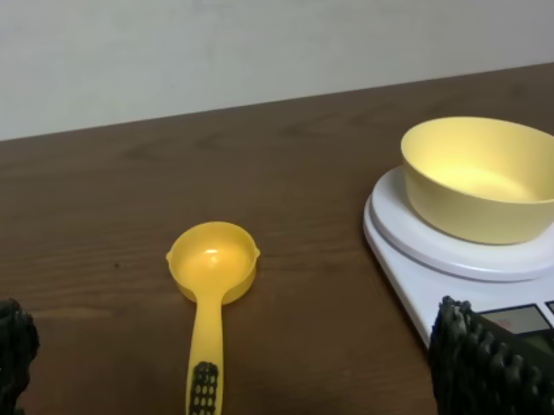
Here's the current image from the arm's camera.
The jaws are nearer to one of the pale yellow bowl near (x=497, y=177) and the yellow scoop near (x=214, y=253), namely the yellow scoop.
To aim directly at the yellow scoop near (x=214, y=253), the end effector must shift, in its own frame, down.
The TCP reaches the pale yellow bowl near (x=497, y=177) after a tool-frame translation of 8.1 inches to the right, 2.9 inches down and 9.2 inches forward.
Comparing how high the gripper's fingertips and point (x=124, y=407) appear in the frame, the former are higher.
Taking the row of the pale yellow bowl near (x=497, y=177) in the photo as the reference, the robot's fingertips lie below it.
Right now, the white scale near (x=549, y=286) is 10.6 inches from the gripper tips.
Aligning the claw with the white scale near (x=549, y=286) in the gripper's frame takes 7.9 inches to the right and 4.2 inches down.
